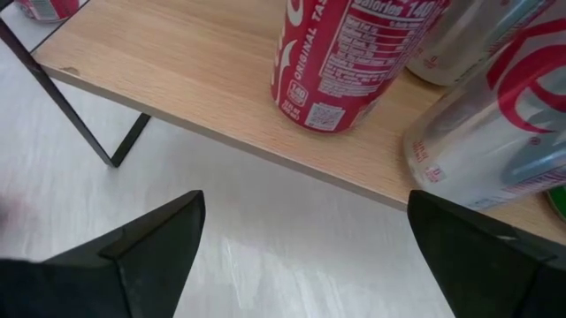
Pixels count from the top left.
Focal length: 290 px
**Question:** If the arm picks up the red can @ <346, 61> and sets it down on the silver can @ <495, 132>, is its sideways motion in the image leftward?
a) no
b) yes
**Answer:** a)

**Question:** Which side edge, right or left, would the silver can @ <495, 132> leave the frame through if it took the shortest horizontal path out?
a) right
b) left
**Answer:** a)

**Question:** Ranked by vertical place in the image, with rank 1 nearest the top edge, which of the silver can @ <495, 132> or the red can @ <346, 61> has the lower-numbered rank?
a) the red can
b) the silver can
**Answer:** a)

